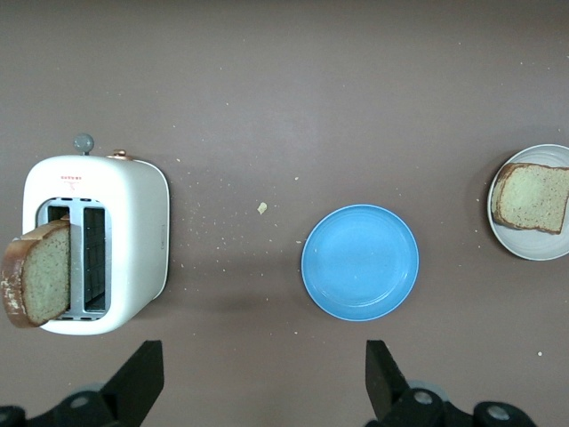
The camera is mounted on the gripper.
[request] The toaster should sit in the middle of the final image. Trimming is not allowed, only adding canvas: which side, left or right?
[reply] Left
[request] Suppose the toaster gets flicked horizontally so it leaves the picture as soon as possible. Does it go right or left?
[reply] Left
